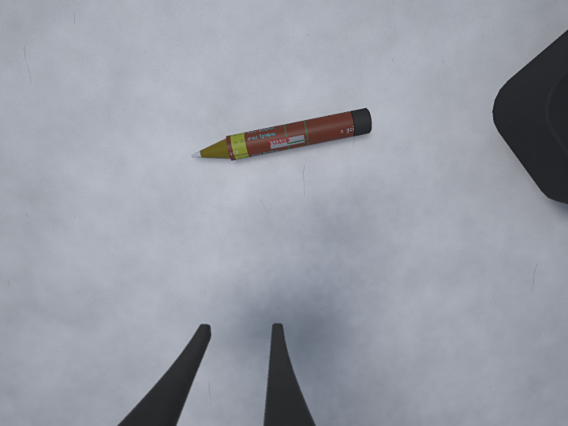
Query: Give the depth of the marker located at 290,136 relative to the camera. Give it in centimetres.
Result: about 23.3cm
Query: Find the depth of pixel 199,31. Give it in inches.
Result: about 9.1in
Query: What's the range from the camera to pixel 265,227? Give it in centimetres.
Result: about 26.7cm
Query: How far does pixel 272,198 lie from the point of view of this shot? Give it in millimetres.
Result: about 262mm
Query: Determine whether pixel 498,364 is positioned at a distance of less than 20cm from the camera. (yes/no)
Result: no
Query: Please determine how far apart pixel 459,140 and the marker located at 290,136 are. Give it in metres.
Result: about 0.128m
